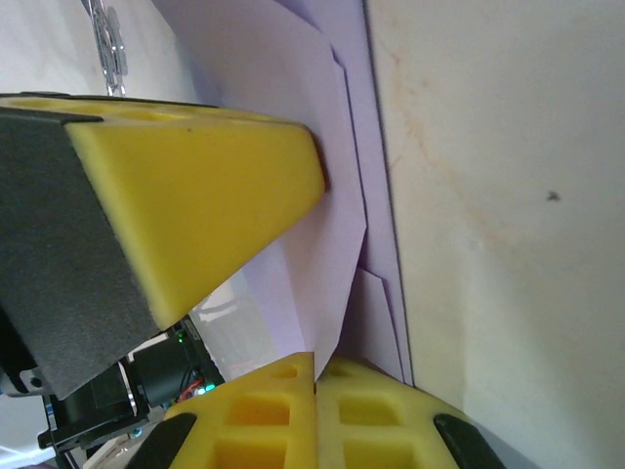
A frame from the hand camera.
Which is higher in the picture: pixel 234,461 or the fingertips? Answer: the fingertips
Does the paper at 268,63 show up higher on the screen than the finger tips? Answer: yes
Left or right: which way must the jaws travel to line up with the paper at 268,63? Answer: left
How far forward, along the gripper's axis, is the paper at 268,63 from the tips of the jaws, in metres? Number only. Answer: 0.018
